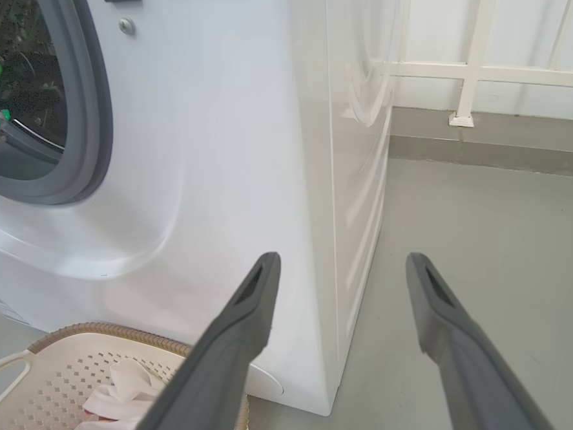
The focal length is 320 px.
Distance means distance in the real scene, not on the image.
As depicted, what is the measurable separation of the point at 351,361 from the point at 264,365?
0.184m

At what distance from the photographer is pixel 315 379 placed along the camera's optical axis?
310mm

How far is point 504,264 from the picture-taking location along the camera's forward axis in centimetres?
55.1

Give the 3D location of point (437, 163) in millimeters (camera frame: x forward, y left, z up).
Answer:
(842, -423, 144)

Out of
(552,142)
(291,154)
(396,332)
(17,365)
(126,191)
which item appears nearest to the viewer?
(291,154)

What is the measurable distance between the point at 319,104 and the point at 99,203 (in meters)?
0.220

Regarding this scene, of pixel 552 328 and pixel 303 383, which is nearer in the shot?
pixel 303 383

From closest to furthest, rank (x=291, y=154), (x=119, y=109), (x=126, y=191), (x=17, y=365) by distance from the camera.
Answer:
(x=291, y=154), (x=119, y=109), (x=126, y=191), (x=17, y=365)

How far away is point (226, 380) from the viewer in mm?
65

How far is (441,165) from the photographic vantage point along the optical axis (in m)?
0.827

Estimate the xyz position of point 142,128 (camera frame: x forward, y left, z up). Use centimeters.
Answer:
(21.2, 9.1, 5.5)

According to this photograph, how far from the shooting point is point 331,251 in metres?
0.240

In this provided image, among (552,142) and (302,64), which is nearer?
(302,64)

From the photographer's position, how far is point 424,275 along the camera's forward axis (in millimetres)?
84

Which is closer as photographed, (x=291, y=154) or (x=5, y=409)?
(x=291, y=154)

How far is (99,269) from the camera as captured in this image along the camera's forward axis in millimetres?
338

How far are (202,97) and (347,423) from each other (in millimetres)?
417

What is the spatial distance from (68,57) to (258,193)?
0.138m

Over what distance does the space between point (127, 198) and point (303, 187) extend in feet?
0.545

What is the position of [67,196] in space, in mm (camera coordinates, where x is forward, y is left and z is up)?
(294, 187, 16)

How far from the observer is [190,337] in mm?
347

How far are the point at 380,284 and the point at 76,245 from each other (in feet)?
1.455

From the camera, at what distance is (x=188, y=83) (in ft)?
0.516
